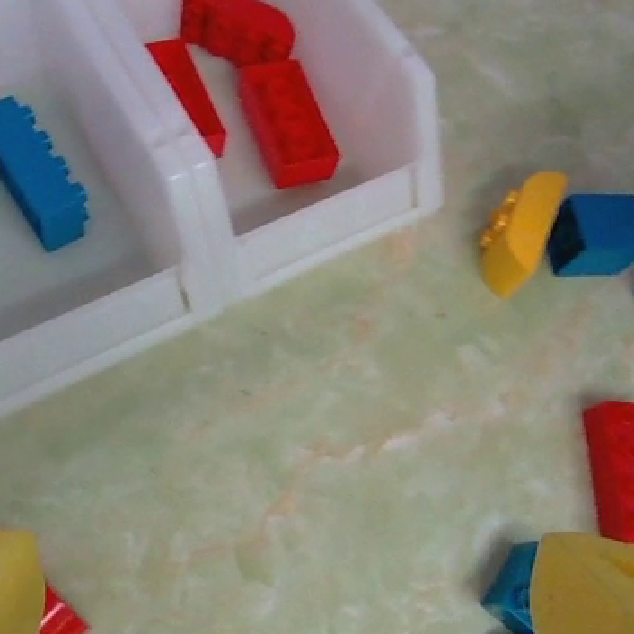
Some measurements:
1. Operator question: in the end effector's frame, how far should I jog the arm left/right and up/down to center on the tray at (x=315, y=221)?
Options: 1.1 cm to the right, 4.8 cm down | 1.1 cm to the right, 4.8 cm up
1.1 cm to the right, 4.8 cm down
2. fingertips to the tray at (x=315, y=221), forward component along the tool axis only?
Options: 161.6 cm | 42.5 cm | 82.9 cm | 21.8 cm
21.8 cm
